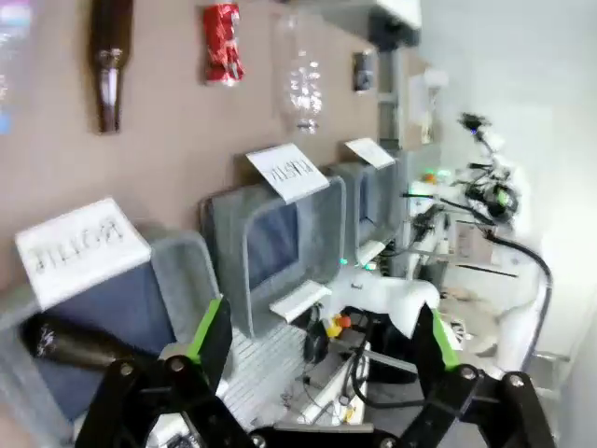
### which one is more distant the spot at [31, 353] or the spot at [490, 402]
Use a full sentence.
Comparing the spot at [31, 353] with the spot at [490, 402], the object at greater depth is the spot at [31, 353].

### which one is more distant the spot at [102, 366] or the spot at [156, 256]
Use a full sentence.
Comparing the spot at [102, 366] with the spot at [156, 256], the object at greater depth is the spot at [156, 256].

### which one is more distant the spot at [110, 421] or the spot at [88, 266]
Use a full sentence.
Comparing the spot at [110, 421] with the spot at [88, 266], the object at greater depth is the spot at [88, 266].

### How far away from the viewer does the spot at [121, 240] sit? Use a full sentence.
In this image, the depth of the spot at [121, 240] is roughly 32.6 cm.

